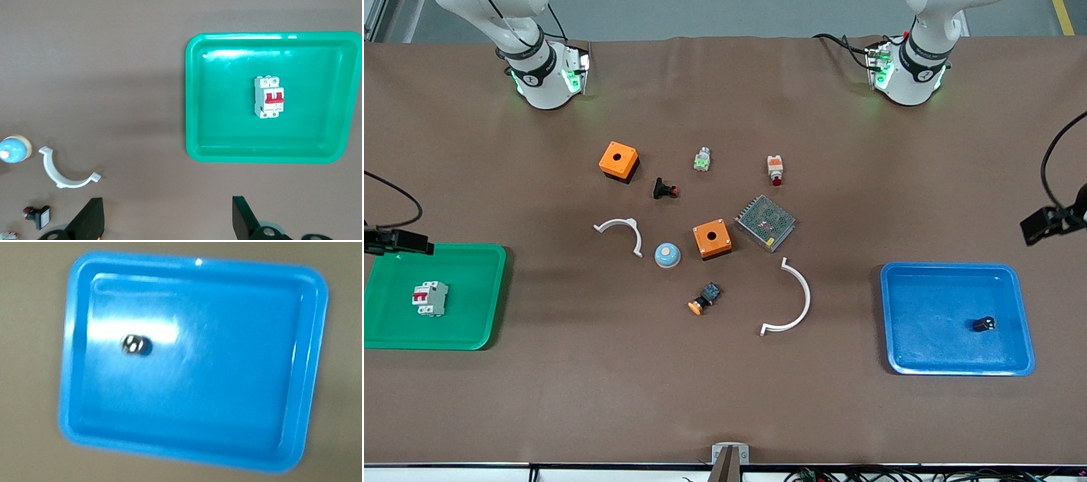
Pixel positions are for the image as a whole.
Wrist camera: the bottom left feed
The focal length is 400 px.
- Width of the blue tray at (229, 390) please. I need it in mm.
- 335 mm
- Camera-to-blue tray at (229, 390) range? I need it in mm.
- 542 mm
